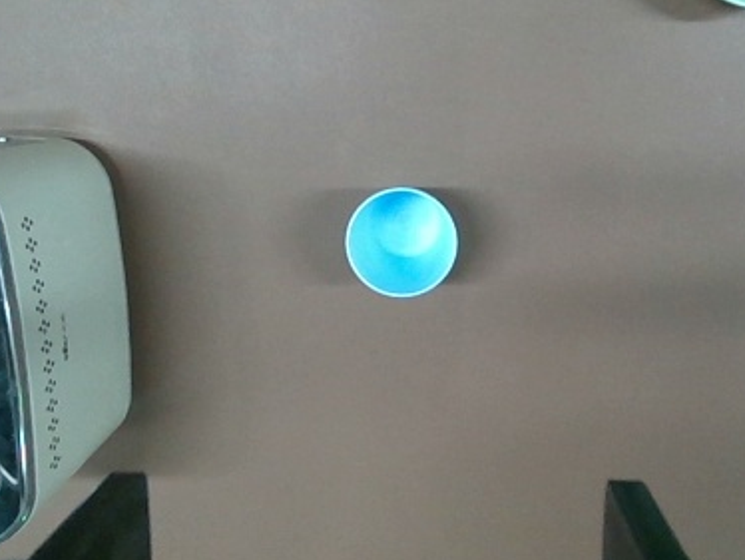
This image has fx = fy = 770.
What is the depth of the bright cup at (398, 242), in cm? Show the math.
Actual size ≈ 8.3 cm
Edges: (347, 242), (457, 242)
Size in the image = 457 - 347 = 110 px
Distance = focal length · actual size / size in the image = 770 · 8.3 / 110 = 58.1 cm
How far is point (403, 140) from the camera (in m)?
0.606
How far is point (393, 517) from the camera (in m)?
0.663
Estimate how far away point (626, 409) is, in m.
0.640
